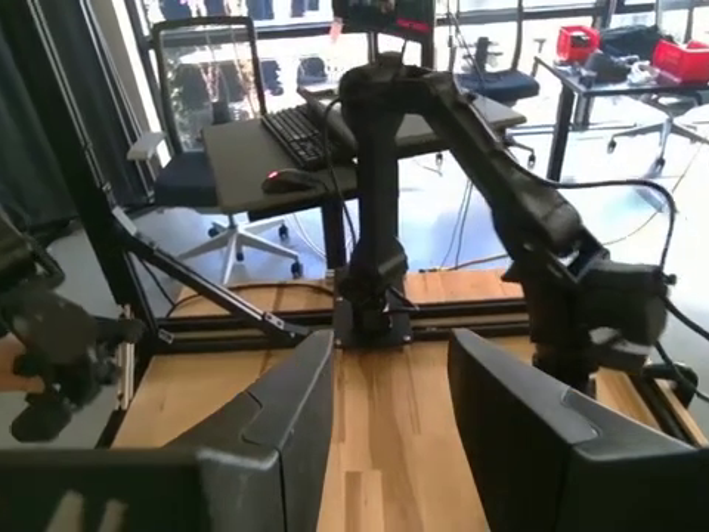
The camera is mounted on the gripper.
(1) Which is further off, the red box located at [683, 59] or the keyboard located at [299, 135]?
Solution: the red box
(2) Which is further off, the surface at [411, 278] or the surface at [451, 436]?
Solution: the surface at [411, 278]
(3) Which is further off, the surface at [176, 144] or the surface at [489, 89]?
Solution: the surface at [489, 89]
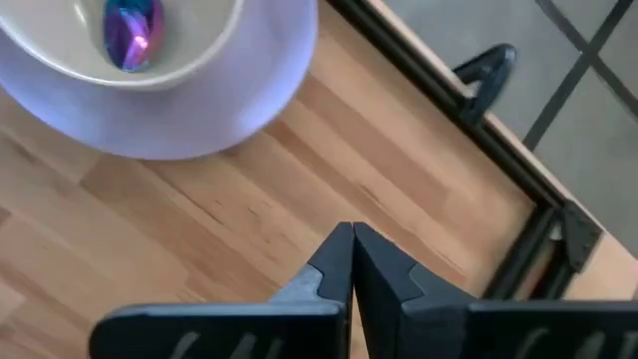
(4) Which is further off, the surface at [152, 130] or the surface at [334, 203]?
Solution: the surface at [334, 203]
(5) Which is further off, the surface at [289, 120] or the surface at [227, 26]?
Solution: the surface at [289, 120]
(6) Which is further off, the surface at [415, 180] or the iridescent spoon located at [131, 31]?
Solution: the surface at [415, 180]
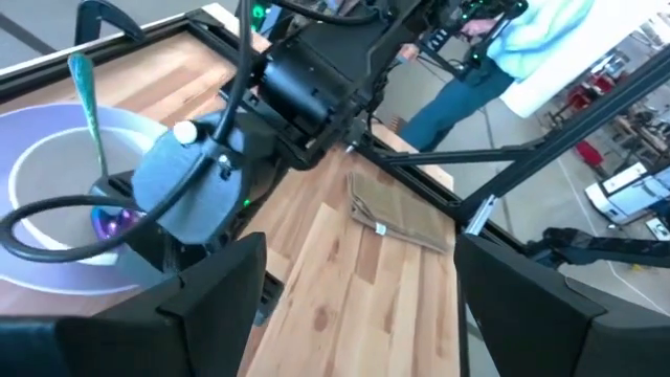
(7) Which is further off, the surface at [535, 157] or the surface at [136, 19]?
Solution: the surface at [136, 19]
(8) Which is further off, the surface at [426, 282] or the surface at [420, 172]?
Solution: the surface at [420, 172]
(9) Which is further off, the surface at [296, 103] or the surface at [454, 326]?
Solution: the surface at [454, 326]
